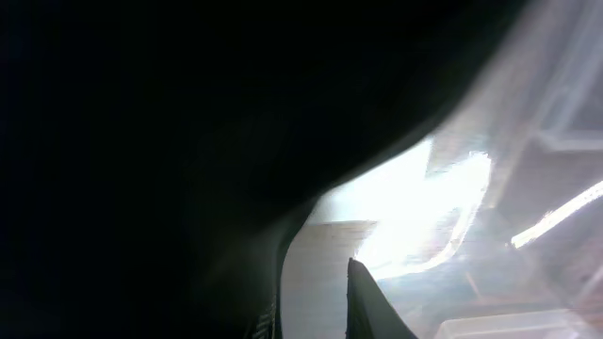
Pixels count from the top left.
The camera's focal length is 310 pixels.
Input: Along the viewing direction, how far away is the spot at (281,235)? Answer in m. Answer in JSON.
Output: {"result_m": 0.111}
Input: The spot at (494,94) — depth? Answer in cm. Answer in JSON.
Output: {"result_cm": 9.2}
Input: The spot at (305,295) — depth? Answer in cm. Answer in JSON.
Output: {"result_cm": 12.7}
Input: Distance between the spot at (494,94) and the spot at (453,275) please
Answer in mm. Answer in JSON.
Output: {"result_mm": 81}
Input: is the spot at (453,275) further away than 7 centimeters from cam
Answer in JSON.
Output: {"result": true}
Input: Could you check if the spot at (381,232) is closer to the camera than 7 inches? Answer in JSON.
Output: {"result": true}
